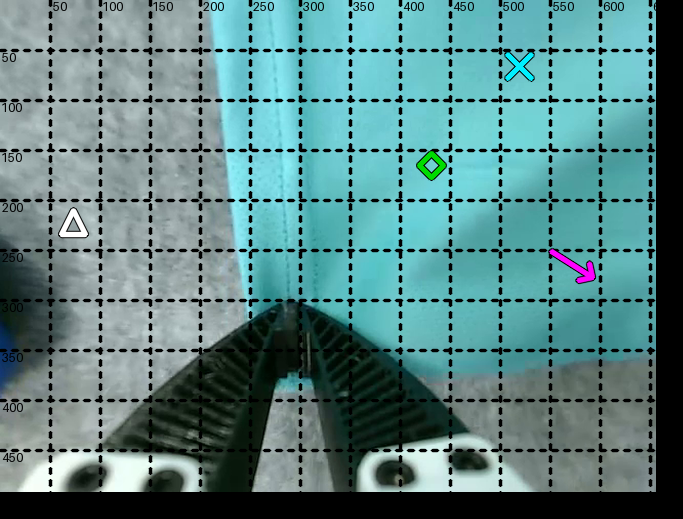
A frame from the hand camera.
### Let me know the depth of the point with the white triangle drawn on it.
about 12.7 cm

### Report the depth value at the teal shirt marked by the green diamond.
about 11.2 cm

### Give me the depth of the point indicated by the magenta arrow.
about 11.6 cm

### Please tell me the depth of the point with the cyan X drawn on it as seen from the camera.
about 10.4 cm

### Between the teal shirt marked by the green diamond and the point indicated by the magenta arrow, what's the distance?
about 4.9 cm

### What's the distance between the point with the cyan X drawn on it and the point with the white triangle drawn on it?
about 11.8 cm

